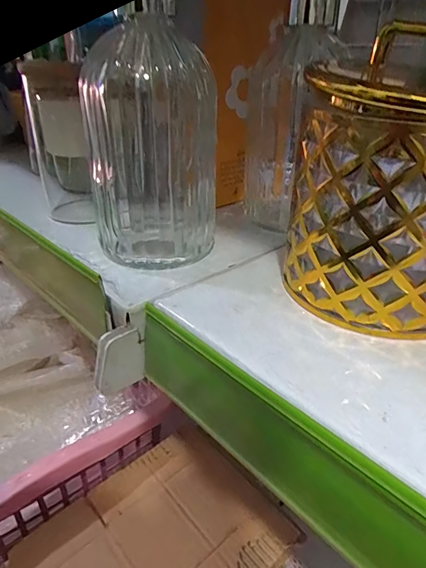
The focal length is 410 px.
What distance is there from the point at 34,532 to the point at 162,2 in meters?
0.43

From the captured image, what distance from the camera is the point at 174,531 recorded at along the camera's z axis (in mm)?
368

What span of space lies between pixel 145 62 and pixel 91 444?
13.29 inches

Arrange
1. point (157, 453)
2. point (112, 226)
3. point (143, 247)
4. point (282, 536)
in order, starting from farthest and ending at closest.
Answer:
point (157, 453) > point (282, 536) > point (143, 247) > point (112, 226)

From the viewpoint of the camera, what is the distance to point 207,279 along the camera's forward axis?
9.29 inches

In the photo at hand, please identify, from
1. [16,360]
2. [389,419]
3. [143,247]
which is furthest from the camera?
[16,360]

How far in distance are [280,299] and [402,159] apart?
0.302 feet

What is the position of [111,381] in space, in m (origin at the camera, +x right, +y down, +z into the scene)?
(-0.054, 0.052, 0.216)

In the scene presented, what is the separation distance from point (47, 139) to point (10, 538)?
377 mm

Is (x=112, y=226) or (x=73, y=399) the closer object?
(x=112, y=226)

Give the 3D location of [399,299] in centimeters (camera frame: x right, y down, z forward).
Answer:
(8.2, 0.7, 18.0)

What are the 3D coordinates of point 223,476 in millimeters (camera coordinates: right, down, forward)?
(10, 193, 413)

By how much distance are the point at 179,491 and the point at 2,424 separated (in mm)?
254

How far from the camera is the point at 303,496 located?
0.16m

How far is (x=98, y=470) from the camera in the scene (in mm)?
445

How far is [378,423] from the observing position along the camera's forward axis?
14.7cm

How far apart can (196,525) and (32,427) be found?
262 mm

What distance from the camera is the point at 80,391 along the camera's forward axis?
56.2 cm

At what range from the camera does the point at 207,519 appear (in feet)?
1.24

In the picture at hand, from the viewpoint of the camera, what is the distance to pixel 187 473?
1.370 ft

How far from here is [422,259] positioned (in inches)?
6.71

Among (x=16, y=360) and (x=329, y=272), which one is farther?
(x=16, y=360)

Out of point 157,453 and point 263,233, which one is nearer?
point 263,233
